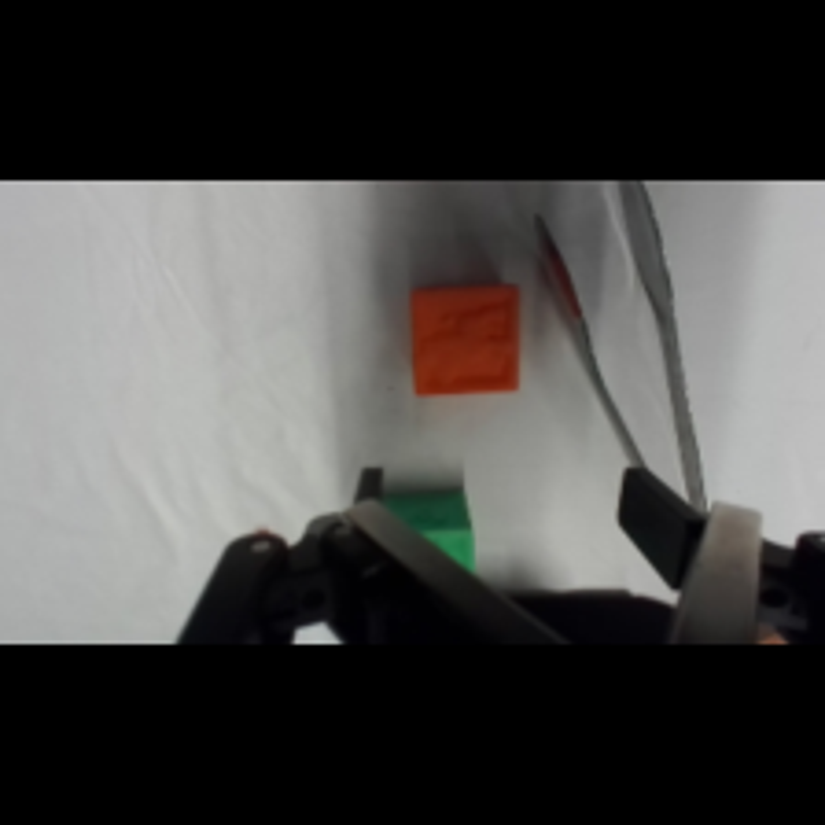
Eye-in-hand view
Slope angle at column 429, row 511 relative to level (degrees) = 87
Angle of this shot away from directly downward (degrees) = 14
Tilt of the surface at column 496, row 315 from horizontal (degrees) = 2
